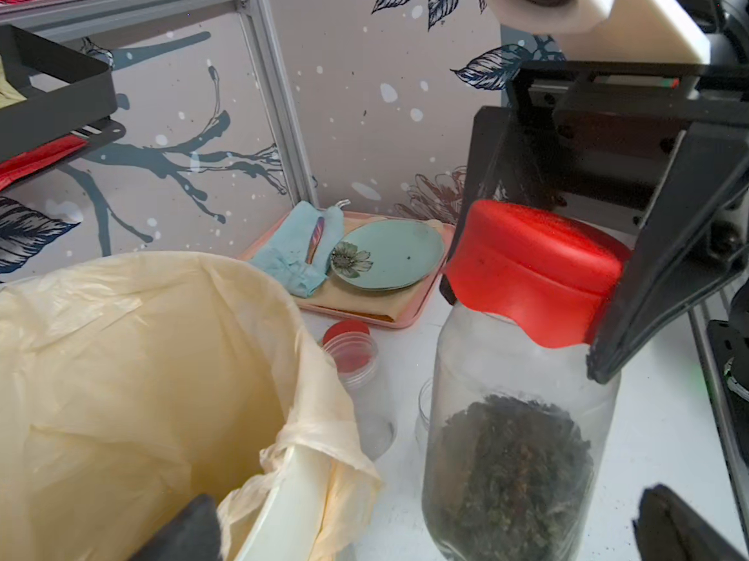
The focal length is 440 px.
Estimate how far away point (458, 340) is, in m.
0.158
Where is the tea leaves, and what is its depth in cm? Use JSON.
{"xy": [509, 489], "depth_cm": 15.8}
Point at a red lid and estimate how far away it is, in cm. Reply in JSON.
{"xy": [533, 266], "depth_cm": 13.7}
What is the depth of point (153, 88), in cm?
62.0
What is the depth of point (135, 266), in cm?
28.4
